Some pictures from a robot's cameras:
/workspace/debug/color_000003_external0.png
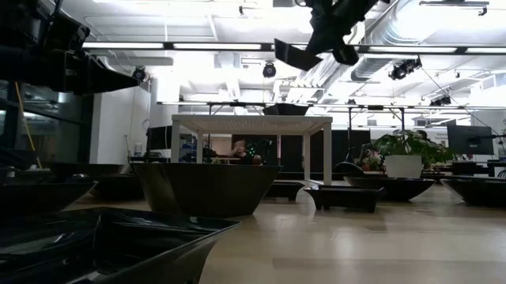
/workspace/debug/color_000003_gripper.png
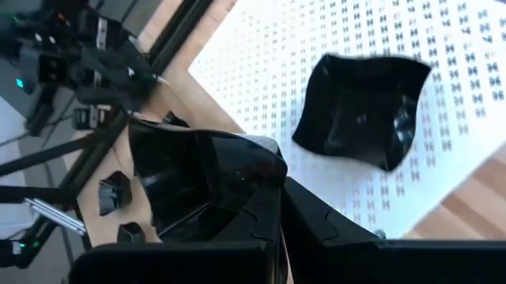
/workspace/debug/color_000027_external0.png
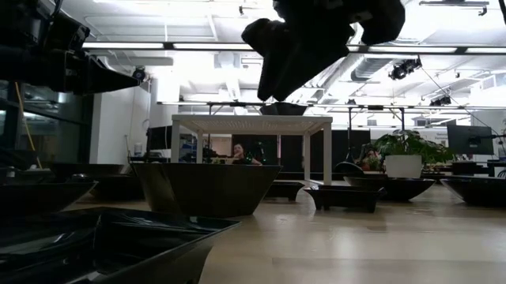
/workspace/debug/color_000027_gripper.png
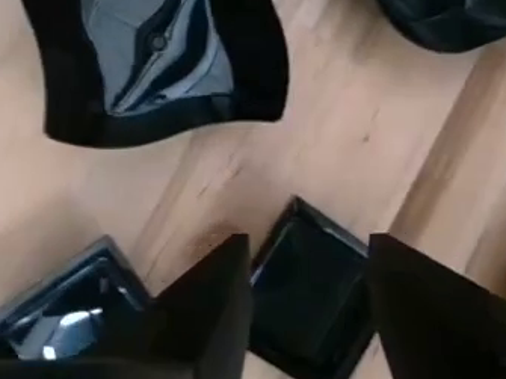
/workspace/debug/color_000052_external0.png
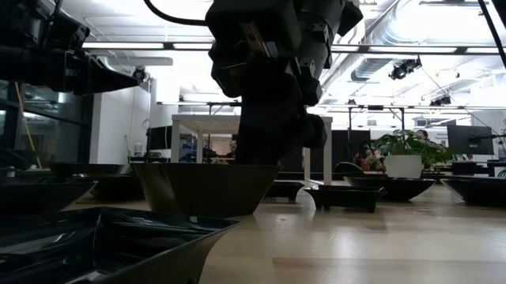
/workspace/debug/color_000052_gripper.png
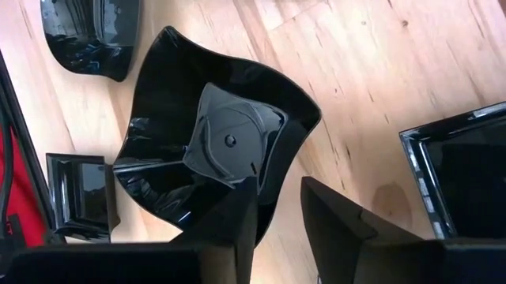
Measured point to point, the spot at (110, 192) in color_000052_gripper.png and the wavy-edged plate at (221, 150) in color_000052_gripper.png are 4.3 inches apart.
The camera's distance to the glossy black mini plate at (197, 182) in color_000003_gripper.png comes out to 4.9 inches.
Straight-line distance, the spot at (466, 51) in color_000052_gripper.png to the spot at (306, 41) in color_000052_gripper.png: 2.6 inches.
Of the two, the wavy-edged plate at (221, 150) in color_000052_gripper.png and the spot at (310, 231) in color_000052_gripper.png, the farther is the wavy-edged plate at (221, 150) in color_000052_gripper.png.
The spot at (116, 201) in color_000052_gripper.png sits 7.4 inches from the camera.
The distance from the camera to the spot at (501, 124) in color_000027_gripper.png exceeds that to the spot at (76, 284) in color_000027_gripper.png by 2.0 inches.
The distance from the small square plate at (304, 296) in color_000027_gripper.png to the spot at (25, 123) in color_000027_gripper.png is 5.3 inches.
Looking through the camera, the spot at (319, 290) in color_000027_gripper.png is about 8.3 inches away.
